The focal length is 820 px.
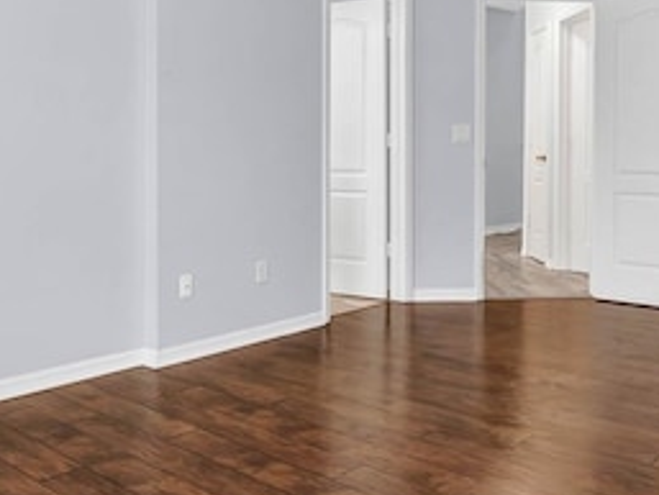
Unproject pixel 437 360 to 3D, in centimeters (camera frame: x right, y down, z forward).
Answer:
(55, 57, 427)

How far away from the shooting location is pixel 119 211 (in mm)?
4001

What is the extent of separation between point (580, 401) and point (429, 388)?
2.14 feet

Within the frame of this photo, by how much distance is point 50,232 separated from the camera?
3.73m

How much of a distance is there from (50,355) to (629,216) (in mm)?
3972

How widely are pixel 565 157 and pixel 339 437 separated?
16.2ft

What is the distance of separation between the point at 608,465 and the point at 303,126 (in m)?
2.66

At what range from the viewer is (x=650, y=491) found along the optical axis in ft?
8.79

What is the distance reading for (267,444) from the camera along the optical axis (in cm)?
309

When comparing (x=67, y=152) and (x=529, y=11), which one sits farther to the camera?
(x=529, y=11)

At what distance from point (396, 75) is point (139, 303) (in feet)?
8.09

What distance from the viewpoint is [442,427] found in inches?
129

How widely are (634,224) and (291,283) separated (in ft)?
8.34

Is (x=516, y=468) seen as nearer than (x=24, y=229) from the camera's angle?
Yes

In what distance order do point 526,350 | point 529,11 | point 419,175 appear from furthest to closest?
1. point 529,11
2. point 419,175
3. point 526,350

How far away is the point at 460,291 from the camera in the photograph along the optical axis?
580 centimetres

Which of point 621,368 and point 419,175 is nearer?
point 621,368

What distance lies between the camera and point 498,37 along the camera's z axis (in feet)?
30.8

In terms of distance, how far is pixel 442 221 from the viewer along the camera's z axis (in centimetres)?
574

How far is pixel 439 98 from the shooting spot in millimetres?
5644

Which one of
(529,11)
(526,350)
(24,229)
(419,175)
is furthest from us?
(529,11)

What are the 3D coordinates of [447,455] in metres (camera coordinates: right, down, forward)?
(0.42, 0.73, 2.97)

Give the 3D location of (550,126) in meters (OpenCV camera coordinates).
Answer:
(2.06, -1.14, 7.61)
